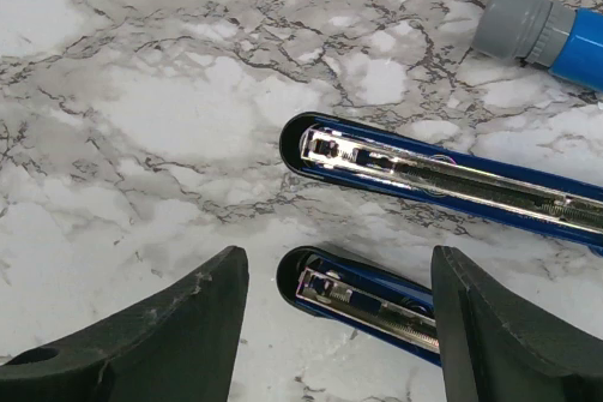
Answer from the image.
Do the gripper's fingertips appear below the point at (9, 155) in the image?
Yes.
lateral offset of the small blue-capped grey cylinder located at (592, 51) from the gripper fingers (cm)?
9.4 centimetres to the right.
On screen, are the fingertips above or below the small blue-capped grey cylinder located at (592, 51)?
Below.
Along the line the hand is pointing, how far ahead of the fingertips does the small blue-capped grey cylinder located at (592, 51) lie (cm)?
Around 8.6 centimetres.
